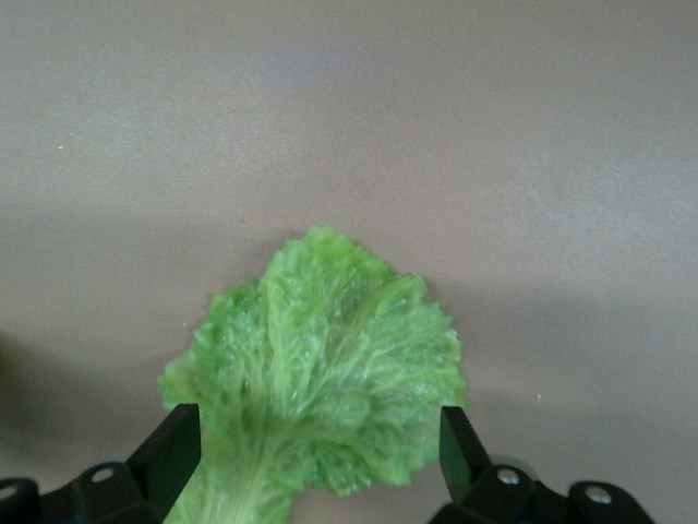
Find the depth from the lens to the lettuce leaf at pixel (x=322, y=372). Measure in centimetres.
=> About 16.9 cm from the camera.
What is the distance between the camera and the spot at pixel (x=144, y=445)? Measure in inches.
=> Roughly 4.8 in from the viewpoint.
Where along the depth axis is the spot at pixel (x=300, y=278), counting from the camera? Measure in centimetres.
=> Its depth is about 16.4 cm.
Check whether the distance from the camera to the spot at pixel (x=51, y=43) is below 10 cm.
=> No
